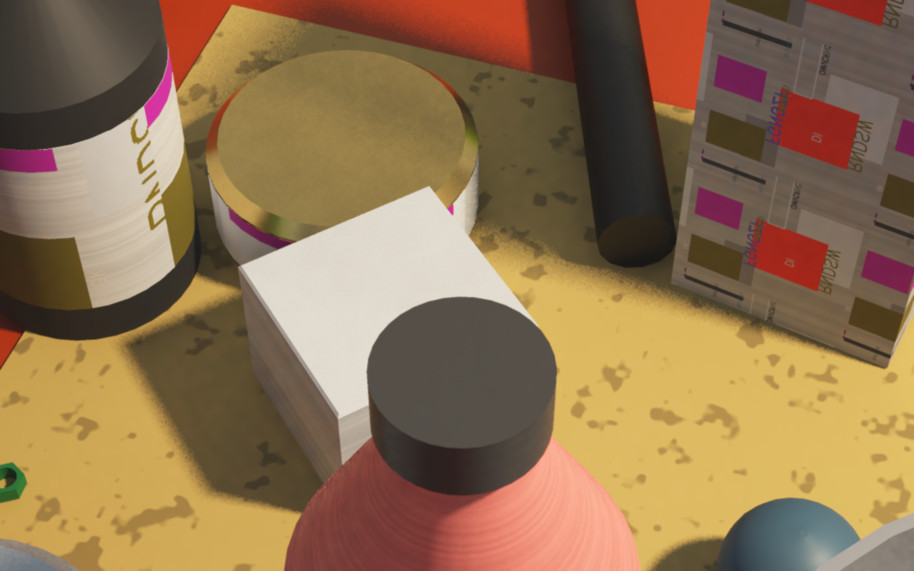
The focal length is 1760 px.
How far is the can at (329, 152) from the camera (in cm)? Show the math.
Actual size ~ 8.4 cm
Opposite edges: (207, 168), (477, 133)
Apparent size = sqrt((477 - 207)**2 + (168 - 133)**2) = 272 px
Distance from the camera = focal length * actual size / apparent size = 1760 * 8.4 / 272 = 54.4 cm
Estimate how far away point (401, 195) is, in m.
0.53
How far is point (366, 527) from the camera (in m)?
0.30
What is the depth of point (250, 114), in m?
0.55
